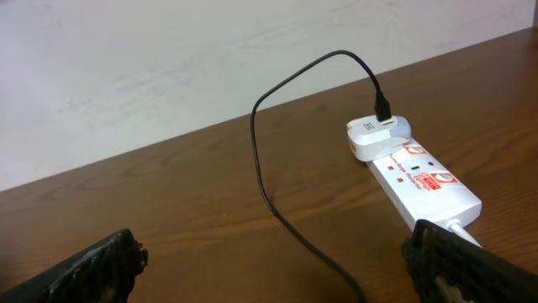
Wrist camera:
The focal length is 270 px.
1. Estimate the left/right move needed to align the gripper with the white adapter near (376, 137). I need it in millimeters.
right: 126 millimeters
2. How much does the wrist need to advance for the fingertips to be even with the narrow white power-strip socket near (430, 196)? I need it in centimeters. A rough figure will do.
roughly 15 centimeters
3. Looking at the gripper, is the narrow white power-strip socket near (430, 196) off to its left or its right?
right
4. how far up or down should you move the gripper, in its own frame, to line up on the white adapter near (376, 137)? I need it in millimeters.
down: 47 millimeters
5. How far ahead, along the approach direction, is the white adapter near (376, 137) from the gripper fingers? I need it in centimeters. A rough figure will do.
roughly 22 centimeters
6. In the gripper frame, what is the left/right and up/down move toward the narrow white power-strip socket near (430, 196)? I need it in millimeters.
right: 156 millimeters; down: 76 millimeters
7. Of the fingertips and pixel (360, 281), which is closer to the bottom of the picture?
pixel (360, 281)
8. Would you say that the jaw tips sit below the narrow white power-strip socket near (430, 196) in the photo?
yes
